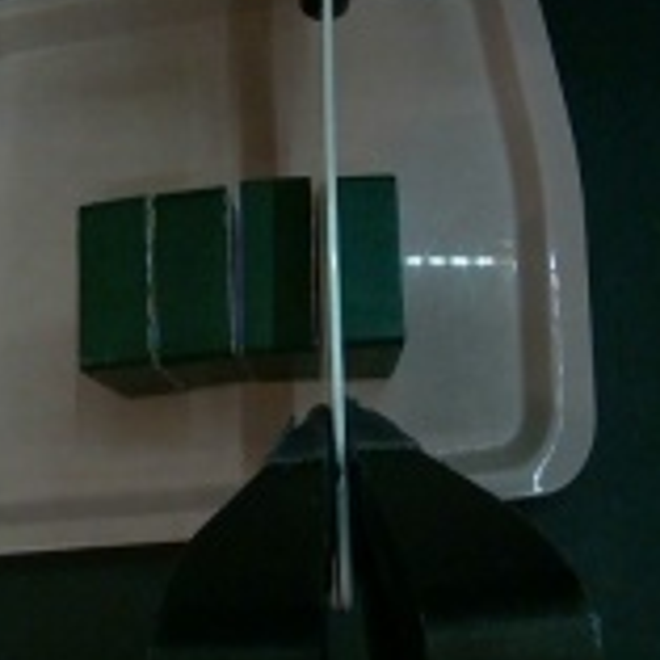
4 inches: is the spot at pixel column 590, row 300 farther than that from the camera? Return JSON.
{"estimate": true}
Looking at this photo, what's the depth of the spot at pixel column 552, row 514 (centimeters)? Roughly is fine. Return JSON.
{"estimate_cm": 20}
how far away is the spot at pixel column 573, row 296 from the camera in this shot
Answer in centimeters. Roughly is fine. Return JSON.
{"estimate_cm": 21}
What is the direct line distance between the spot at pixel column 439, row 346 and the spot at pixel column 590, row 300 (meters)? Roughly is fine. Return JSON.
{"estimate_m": 0.05}
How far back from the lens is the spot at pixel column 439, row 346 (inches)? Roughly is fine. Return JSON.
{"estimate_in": 9}
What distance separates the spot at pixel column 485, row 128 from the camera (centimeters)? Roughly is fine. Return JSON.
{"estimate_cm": 24}
